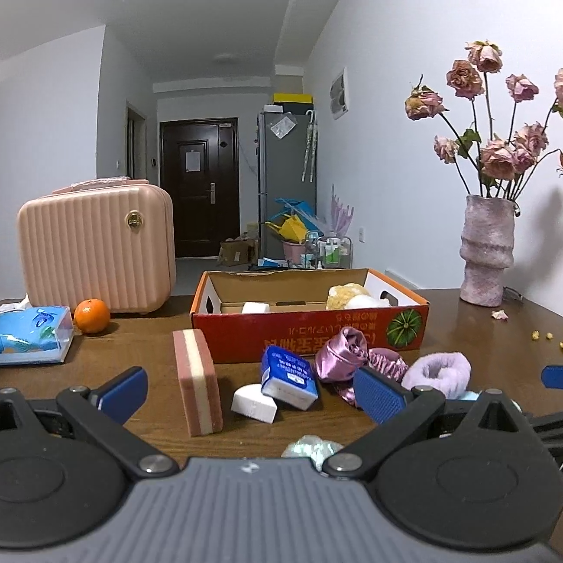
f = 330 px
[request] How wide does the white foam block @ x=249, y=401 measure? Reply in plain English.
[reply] Around 1.7in, I'd say.
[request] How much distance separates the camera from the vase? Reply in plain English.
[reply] 21.2in, roughly.
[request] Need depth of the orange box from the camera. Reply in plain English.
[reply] Approximately 15.7in.
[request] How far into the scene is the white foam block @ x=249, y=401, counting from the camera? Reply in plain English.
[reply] 11.8in from the camera.
